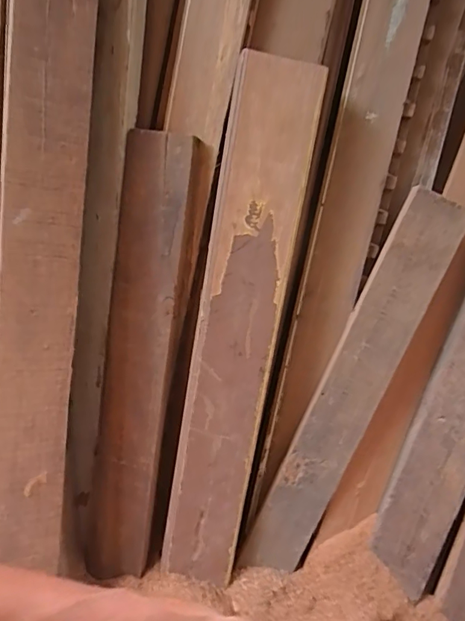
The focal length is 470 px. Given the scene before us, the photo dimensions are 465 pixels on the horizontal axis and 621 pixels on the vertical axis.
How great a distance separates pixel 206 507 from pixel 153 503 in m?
0.096

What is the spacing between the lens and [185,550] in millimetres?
840

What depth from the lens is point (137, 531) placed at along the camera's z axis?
847mm

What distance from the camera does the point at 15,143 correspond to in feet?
2.114

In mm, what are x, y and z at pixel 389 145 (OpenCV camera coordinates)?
(267, -281, 793)

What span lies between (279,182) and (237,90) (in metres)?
0.171

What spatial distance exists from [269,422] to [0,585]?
0.612 meters

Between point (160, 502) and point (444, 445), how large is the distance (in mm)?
524

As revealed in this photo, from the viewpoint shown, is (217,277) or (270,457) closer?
(217,277)

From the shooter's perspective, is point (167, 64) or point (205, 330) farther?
point (167, 64)

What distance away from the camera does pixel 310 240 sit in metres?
0.852

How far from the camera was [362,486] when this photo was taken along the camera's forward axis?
2.976ft

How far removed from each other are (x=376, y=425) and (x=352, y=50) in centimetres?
68.7

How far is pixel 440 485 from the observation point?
867 mm

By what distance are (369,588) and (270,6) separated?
1.061 metres

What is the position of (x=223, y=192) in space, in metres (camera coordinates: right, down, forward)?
(-0.015, -0.193, 0.759)

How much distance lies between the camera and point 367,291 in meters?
0.812

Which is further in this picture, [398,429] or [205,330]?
[398,429]

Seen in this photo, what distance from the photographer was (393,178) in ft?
2.652

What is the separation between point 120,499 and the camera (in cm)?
85.7

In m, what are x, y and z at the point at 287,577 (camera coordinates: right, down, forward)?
(0.106, 0.512, 0.892)
